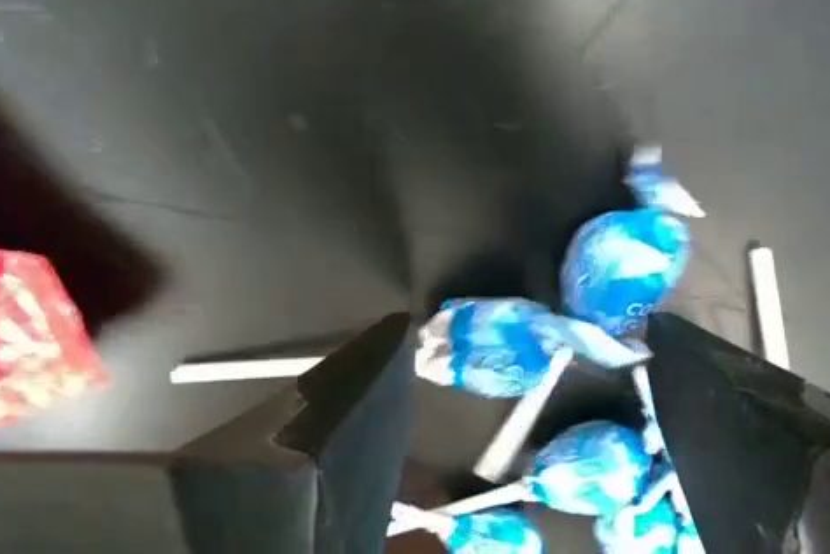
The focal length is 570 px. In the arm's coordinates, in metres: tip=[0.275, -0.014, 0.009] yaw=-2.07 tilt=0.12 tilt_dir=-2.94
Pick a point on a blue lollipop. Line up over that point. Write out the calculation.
Blue lollipop: at (501, 344)
Going straight down, the gripper lands at: (529, 339)
Error right in the picture: about -0.006 m
Error up in the picture: about 0.003 m
Picture right, in the arm's axes = (cos(yaw), sin(yaw)) = (cos(-2.07), sin(-2.07)) = (-0.479, -0.878)
Picture up, in the arm's axes = (-sin(yaw), cos(yaw)) = (0.878, -0.479)
Move = error right * picture right + error up * picture up = -0.006 * (-0.479, -0.878) + 0.003 * (0.878, -0.479) = (0.006, 0.004) m
Goal = tip + move = (0.275, -0.014) + (0.006, 0.004) = (0.281, -0.010) m
Distance to move = sqrt(0.006^2 + 0.004^2) = 0.007 m
Already lined up (within 0.02 m)? 0.007 < 0.02, so yes
